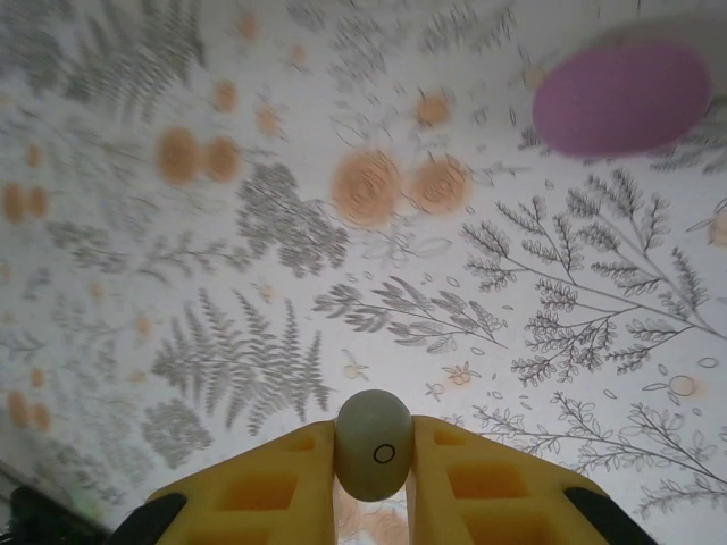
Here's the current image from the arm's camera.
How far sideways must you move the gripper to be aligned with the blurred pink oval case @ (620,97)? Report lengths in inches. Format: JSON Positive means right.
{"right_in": 3.7}
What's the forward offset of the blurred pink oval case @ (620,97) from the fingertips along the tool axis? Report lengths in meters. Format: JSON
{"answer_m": 0.106}
